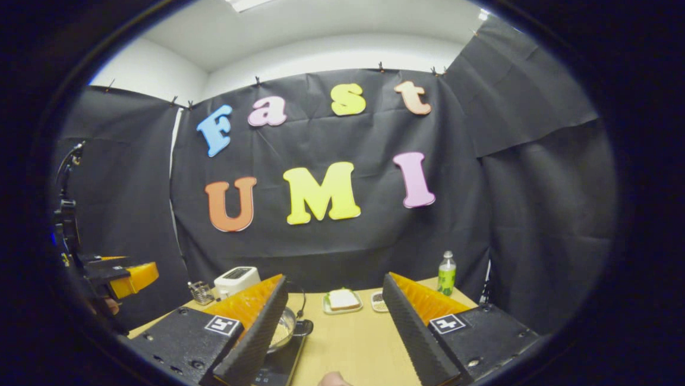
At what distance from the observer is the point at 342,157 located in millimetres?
967

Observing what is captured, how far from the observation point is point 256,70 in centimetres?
115.1

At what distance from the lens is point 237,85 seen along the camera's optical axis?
1111 millimetres

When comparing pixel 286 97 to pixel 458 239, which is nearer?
pixel 458 239

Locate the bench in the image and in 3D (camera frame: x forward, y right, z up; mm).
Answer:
(354, 348), at (352, 42, -471)

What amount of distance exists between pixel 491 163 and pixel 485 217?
0.322 m

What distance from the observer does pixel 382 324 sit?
459 millimetres

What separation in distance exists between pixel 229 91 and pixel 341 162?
106.0 centimetres

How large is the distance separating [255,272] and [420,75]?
1652 mm

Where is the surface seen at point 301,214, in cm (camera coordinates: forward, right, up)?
(91.5, -20.0, -11.8)

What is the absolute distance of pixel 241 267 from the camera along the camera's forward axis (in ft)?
2.292

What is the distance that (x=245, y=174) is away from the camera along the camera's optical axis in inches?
37.50

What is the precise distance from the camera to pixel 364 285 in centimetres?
84.8

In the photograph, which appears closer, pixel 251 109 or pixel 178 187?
pixel 178 187

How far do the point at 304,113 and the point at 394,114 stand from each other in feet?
1.697

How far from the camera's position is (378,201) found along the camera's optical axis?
910 millimetres

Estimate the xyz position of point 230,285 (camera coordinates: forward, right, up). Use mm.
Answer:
(514, -390, -365)
